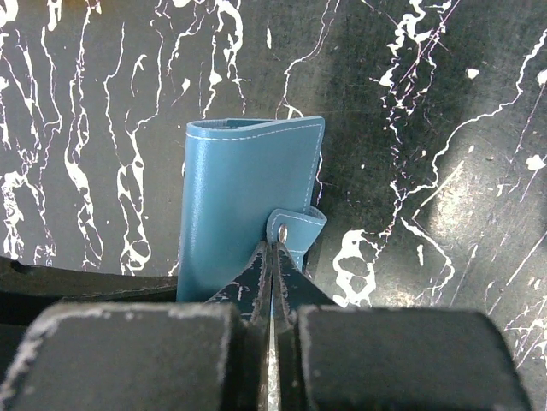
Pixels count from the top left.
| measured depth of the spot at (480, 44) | 14.6 centimeters |
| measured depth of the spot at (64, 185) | 26.4 centimeters |
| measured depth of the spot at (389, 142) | 16.8 centimeters |
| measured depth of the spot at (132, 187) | 23.8 centimeters |
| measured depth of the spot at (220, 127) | 12.5 centimeters |
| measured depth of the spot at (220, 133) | 11.0 centimeters |
